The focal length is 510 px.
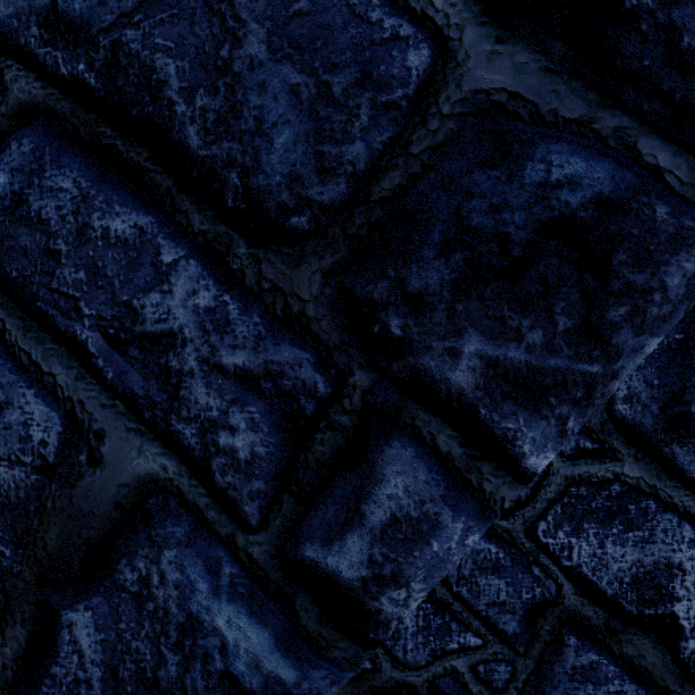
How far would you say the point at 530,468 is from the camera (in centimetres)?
109

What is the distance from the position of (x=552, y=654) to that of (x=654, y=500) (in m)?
0.87

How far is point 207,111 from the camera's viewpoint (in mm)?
1037

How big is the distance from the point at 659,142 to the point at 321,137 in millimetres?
624

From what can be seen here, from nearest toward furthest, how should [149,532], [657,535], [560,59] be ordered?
[560,59], [149,532], [657,535]

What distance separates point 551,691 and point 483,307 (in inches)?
97.0

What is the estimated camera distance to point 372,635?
3.77 feet

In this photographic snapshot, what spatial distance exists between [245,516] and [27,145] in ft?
3.26

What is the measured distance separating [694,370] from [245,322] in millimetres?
2275

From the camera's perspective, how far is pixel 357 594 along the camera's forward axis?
1097 millimetres

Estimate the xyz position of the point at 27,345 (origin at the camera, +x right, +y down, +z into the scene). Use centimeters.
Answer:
(-76, -1, 114)

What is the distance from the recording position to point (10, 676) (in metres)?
1.21

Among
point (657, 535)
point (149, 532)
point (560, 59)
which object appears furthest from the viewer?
point (657, 535)

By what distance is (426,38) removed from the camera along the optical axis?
0.97 m

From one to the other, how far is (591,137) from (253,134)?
2.17 ft

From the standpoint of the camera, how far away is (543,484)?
2.61m

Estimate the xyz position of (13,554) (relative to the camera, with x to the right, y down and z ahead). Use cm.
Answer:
(-78, 48, 118)

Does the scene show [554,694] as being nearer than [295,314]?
No

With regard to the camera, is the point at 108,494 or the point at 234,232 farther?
the point at 108,494

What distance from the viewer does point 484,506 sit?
109cm

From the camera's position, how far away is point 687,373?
2.49 metres

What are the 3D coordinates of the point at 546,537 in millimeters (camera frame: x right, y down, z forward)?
(922, 873, 2633)

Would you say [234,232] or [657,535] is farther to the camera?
[657,535]
